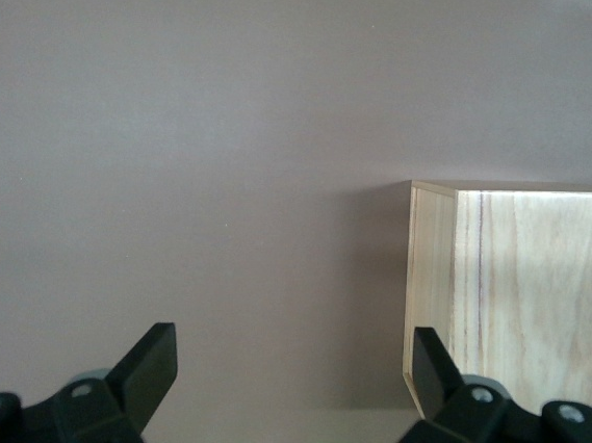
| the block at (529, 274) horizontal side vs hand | right |
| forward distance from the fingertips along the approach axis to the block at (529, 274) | 31.3 cm |
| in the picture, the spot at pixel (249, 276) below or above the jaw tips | above |
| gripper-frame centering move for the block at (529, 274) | right by 26.0 cm, then down by 5.7 cm |
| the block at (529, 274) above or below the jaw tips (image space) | above |
